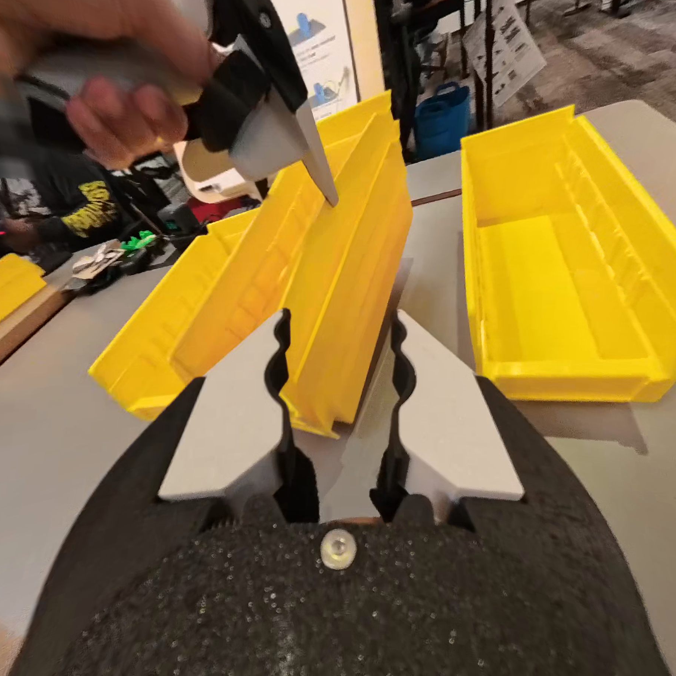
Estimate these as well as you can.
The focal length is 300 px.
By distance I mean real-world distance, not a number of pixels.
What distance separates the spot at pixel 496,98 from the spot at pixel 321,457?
About 95 inches apart.
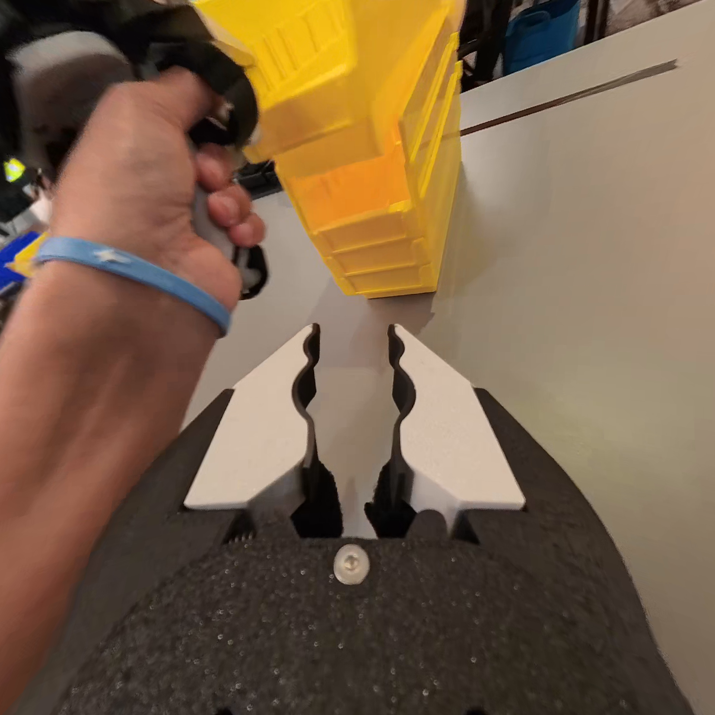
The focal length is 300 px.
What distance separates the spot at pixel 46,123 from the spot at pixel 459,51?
About 73 inches apart.
